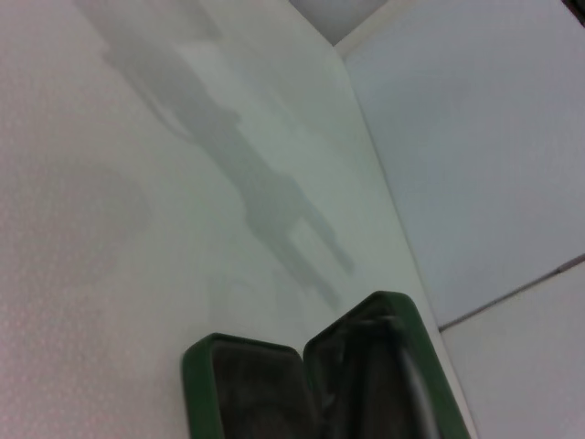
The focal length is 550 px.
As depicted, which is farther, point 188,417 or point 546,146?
point 546,146

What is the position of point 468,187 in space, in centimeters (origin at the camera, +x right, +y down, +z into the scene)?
(14.3, -2.8, 46.7)

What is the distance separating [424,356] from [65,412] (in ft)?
0.395

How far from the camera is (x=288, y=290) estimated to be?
285mm

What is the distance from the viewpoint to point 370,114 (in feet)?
1.860

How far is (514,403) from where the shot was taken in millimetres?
381

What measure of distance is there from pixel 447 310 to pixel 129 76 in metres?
0.296

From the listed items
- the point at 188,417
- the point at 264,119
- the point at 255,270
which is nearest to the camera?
the point at 188,417

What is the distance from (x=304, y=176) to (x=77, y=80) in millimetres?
174

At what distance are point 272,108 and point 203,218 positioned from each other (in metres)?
0.160

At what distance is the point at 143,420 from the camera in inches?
6.95

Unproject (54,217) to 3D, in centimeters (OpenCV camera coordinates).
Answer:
(-8.3, -0.1, 19.1)

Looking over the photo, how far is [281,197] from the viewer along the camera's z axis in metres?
0.333

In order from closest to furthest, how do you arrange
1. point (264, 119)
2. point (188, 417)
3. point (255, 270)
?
point (188, 417)
point (255, 270)
point (264, 119)

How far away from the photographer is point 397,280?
1.374 feet

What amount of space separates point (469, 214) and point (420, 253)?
5.1 cm

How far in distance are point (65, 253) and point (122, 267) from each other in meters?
0.022

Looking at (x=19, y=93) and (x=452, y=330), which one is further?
(x=452, y=330)

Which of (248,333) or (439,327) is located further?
(439,327)

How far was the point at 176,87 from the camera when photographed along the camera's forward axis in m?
0.298

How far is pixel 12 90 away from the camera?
0.671 ft

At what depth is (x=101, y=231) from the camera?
0.204m

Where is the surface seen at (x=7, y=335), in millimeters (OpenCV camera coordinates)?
(-81, 32, 156)
